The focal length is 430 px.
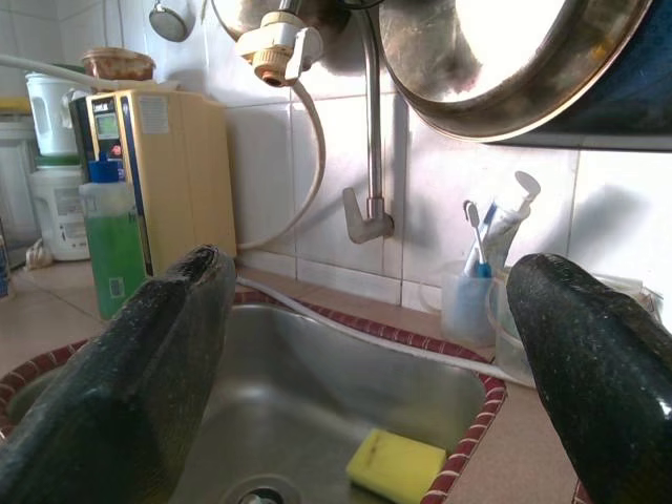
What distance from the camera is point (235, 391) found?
1.959 feet

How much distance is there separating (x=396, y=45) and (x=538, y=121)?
0.165 meters

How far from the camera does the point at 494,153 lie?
45.1 cm

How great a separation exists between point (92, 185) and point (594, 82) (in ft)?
1.730

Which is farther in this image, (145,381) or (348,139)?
(348,139)

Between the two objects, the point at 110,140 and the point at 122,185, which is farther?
the point at 110,140

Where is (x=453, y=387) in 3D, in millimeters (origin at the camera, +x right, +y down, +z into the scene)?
(119, 143, 423)

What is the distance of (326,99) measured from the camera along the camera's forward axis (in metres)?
0.569

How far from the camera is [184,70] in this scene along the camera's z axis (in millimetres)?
742

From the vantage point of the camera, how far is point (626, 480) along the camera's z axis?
0.200ft

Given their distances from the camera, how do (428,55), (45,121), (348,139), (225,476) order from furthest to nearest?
(45,121), (348,139), (225,476), (428,55)

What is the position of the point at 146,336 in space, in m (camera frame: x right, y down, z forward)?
(-0.028, 0.013, 0.062)

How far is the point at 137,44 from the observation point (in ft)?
2.668

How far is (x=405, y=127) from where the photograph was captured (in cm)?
50.8

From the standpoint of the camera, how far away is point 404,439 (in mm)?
474

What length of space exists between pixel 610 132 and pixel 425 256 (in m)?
0.236

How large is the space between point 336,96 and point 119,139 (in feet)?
1.003

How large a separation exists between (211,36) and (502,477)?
0.719 meters

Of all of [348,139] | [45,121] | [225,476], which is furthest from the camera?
[45,121]

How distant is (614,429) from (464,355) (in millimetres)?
389

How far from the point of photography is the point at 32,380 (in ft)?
1.359

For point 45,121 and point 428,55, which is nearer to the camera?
point 428,55

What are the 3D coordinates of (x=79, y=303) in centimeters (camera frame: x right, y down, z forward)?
(-35.9, 8.1, 58.6)
